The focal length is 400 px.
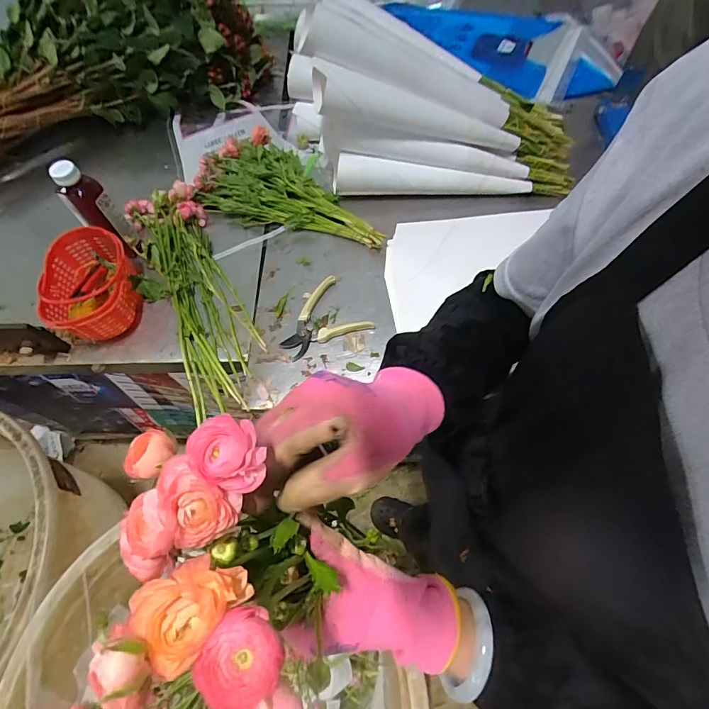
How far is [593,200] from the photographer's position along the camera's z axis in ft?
0.85

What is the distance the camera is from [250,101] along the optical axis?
1122 millimetres

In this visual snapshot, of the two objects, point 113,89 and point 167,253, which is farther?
point 113,89

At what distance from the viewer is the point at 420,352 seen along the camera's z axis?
0.990ft

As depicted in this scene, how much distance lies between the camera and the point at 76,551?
3.224 feet

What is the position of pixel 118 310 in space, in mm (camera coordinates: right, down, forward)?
(-425, -80, 720)

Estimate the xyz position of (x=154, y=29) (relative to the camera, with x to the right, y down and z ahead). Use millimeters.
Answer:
(-532, -866, 1068)

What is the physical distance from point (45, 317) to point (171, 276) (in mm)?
217

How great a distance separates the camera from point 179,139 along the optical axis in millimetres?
1006

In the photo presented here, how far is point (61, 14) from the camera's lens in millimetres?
1061

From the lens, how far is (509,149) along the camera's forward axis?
82.0 centimetres

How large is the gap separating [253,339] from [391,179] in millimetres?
439

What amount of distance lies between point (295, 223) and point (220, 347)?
1.008 feet

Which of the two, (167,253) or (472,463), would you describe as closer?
(472,463)

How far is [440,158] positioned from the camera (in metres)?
0.80

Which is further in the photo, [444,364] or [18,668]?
[18,668]

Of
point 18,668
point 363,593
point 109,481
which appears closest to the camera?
point 363,593

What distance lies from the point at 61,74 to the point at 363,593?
4.444 feet

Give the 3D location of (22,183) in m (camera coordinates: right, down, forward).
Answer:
(-0.852, -0.437, 1.029)

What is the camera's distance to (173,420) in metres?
1.19

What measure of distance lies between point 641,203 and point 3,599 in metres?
1.92

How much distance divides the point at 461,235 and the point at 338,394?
27.91 inches

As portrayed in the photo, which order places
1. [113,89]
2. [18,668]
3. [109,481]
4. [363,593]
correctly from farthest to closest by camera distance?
1. [109,481]
2. [113,89]
3. [18,668]
4. [363,593]
